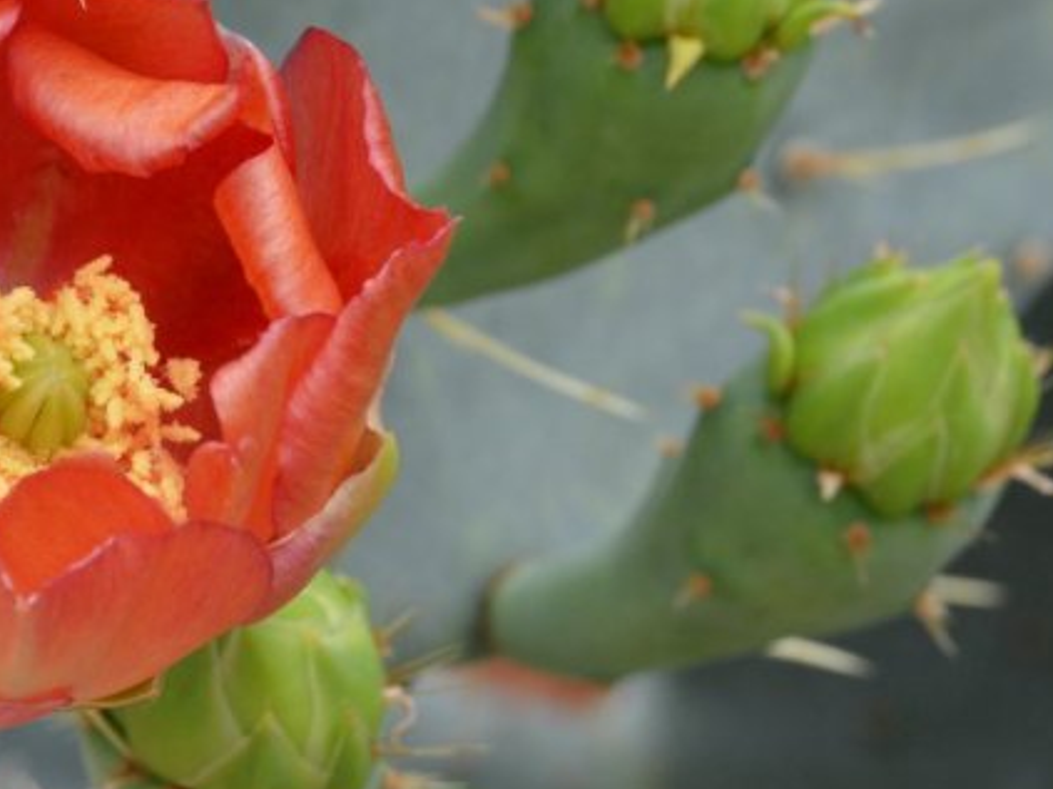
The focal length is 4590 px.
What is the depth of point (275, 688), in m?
0.40
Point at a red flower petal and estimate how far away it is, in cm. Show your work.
Pixel: (349, 382)
Endpoints: (277, 523), (446, 227)
Apparent span = √((446 - 277)² + (523 - 227)²) = 341 px
Physical span ≈ 2.7 cm
Depth = focal length × physical span / apparent span = 4590 × 2.7 / 341 = 36.3 cm
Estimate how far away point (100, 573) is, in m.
0.35
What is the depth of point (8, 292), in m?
0.40
